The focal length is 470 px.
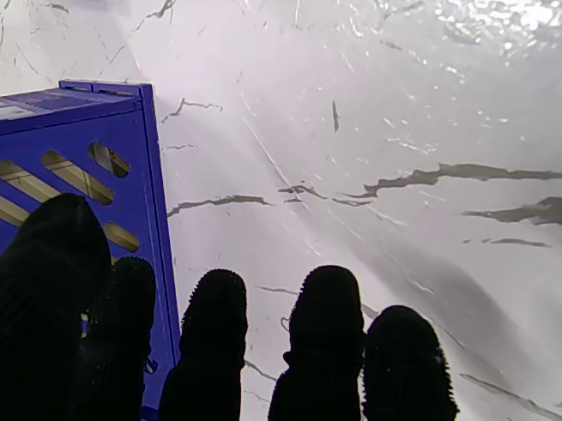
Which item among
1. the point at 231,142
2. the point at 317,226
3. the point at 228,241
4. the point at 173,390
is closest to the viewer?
the point at 173,390

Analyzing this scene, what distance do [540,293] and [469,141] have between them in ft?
0.133

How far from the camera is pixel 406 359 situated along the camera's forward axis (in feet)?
0.373

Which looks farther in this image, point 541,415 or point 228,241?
point 228,241

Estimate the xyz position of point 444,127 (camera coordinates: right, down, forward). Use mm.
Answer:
(41, -21, 136)

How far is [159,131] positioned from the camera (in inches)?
10.34

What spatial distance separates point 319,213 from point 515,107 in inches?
2.85

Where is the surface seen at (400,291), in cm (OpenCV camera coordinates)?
(3.7, 2.6, 15.8)

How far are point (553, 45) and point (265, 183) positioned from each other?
0.350 ft

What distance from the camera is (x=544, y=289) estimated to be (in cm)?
12.5

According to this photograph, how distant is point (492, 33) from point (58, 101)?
9.08 inches

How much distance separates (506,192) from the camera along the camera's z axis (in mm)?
127

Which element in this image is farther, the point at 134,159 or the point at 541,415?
the point at 134,159

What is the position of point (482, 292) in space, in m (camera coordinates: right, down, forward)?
(0.053, 0.023, 0.137)

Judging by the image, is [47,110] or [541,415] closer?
[541,415]

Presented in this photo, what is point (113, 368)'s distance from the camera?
0.105 metres

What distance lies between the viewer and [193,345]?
0.125 meters

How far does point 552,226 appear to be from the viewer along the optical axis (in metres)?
0.121

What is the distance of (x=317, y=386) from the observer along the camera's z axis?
112mm

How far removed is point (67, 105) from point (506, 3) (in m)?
0.205

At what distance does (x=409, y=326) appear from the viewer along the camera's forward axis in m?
0.121

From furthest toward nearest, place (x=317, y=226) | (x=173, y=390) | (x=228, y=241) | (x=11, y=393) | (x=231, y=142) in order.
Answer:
(x=228, y=241) → (x=231, y=142) → (x=317, y=226) → (x=173, y=390) → (x=11, y=393)
